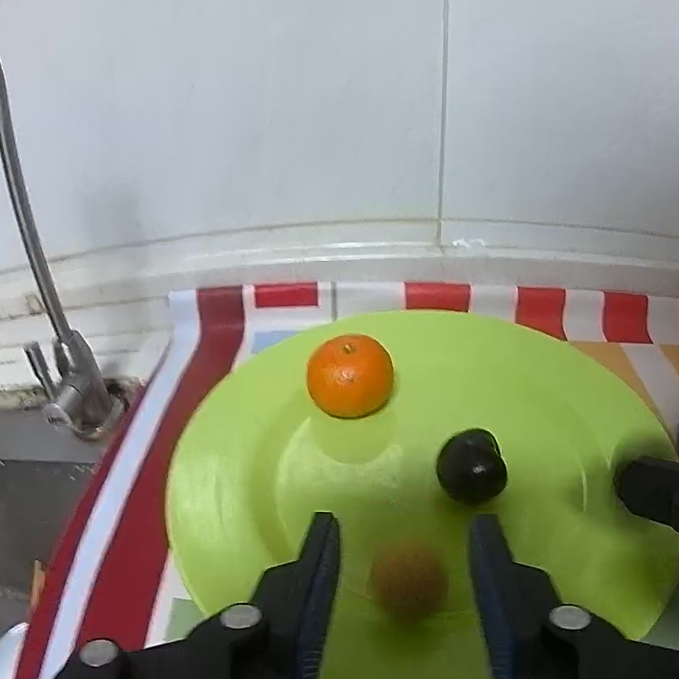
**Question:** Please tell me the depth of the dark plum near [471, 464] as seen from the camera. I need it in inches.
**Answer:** 7.1 inches

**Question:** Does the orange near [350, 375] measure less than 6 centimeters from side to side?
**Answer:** yes

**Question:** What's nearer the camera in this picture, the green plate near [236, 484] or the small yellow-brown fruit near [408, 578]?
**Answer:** the small yellow-brown fruit

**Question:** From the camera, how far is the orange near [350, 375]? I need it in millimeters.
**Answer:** 216 millimeters

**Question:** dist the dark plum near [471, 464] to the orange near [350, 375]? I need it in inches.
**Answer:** 2.8 inches

